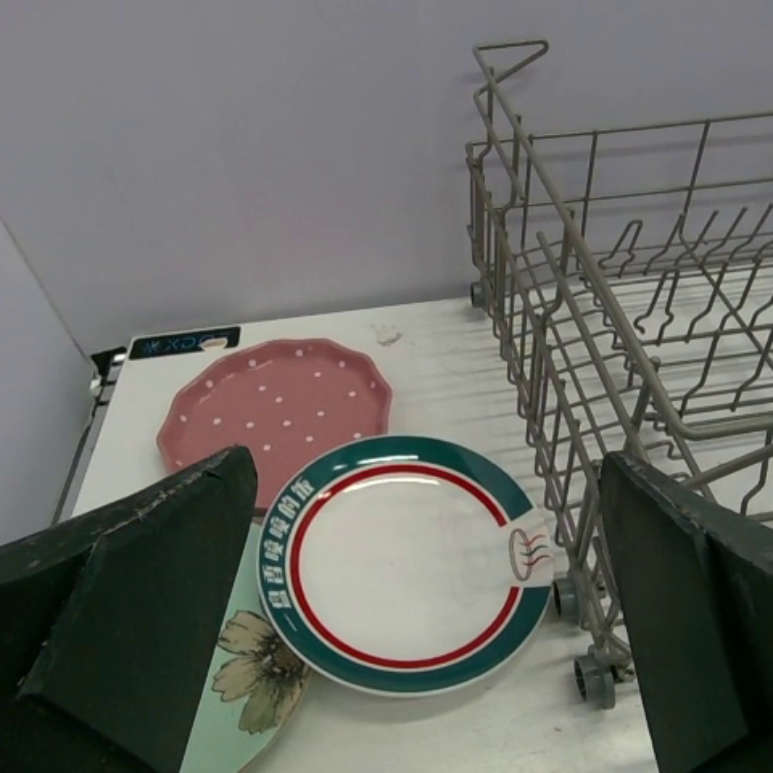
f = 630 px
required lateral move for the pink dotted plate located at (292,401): left
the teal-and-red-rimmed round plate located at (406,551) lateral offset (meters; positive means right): -0.024
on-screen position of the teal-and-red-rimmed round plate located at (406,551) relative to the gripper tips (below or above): below
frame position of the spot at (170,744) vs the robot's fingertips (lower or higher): lower
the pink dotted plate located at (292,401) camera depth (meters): 0.566
